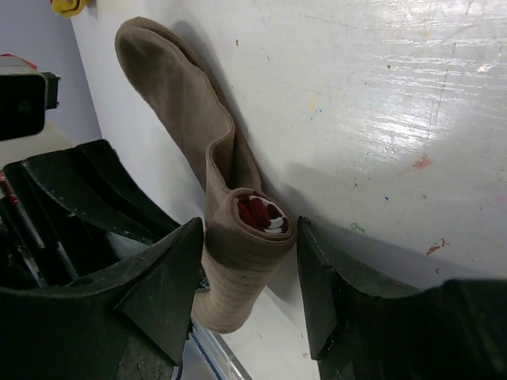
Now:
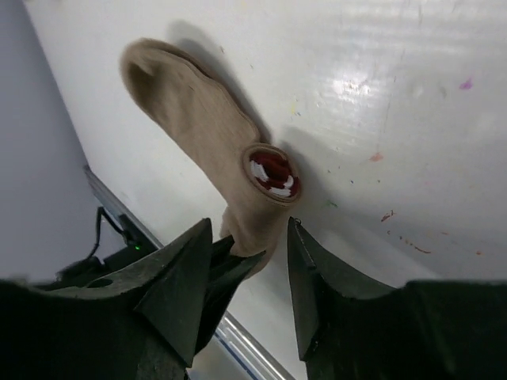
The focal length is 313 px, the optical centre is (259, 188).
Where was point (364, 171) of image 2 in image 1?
[403, 183]
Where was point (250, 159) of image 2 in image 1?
moved
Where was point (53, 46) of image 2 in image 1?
[88, 65]
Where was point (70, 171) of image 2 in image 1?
hidden
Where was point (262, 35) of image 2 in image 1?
[280, 16]
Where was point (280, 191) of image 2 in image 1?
moved
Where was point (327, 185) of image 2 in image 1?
[353, 203]
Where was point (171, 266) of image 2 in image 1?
on the gripper
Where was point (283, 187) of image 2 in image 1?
moved
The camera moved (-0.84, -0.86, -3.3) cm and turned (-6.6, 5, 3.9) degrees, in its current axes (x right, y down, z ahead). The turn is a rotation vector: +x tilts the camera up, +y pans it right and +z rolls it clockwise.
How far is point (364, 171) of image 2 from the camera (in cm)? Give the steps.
Match in image 1: (403, 183)
Lens distortion: small
Without the rotation = (403, 183) rotated by (6.6, -5, -3.9) degrees = (370, 139)
Disparity in y = 139 - 171 = -32 px
Pixels from centre = 139 - 188 = -49 px
Depth = (focal length × move down - pixels from centre × move ahead) / disparity = (313 × (-0.86) - (-49) × (-3.3)) / (-32) = (-269.18 - 161.7) / (-32) = -430.88 / (-32) = 13.5 cm
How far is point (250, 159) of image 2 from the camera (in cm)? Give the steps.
Match in image 1: it moved, so can't triangulate
Estimated depth ≈ 15.7 cm
